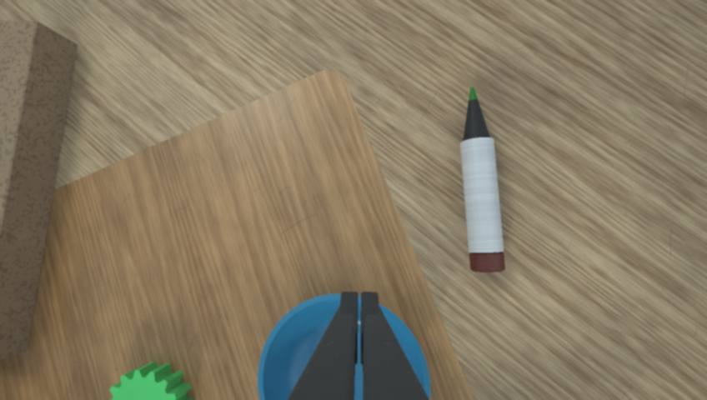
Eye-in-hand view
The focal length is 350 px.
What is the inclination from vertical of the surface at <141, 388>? 90 degrees
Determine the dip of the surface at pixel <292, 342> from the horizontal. 53 degrees
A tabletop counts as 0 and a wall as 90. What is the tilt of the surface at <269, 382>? 68 degrees
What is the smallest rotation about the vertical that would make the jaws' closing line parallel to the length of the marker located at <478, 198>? 87 degrees
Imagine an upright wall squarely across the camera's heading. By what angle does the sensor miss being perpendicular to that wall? 10 degrees
